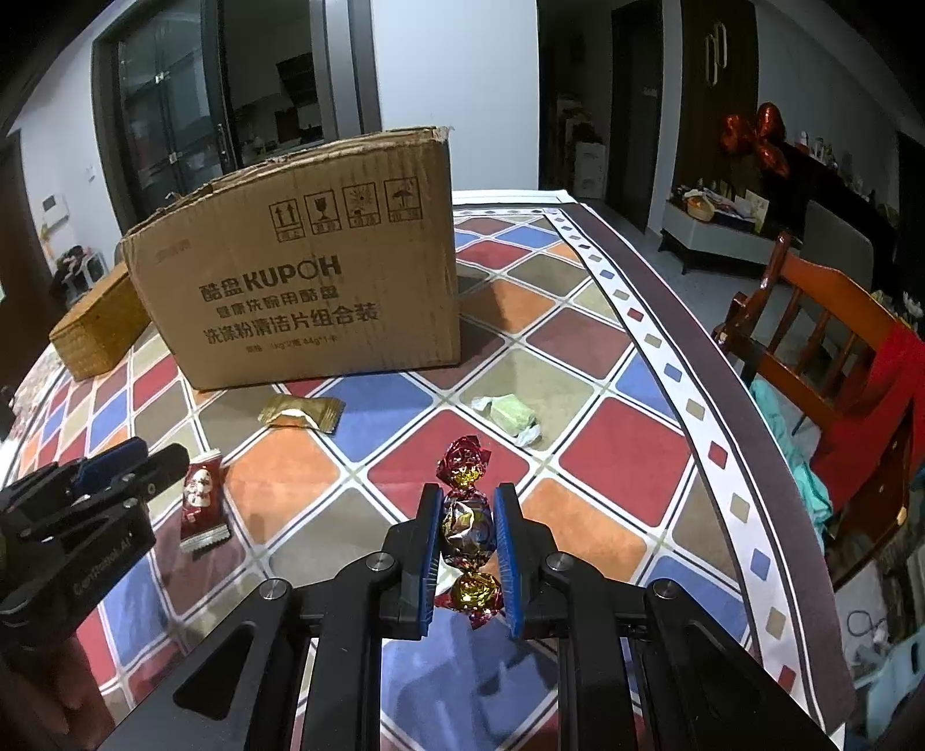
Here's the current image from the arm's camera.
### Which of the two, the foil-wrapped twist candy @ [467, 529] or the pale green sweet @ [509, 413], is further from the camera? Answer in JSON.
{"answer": "pale green sweet"}

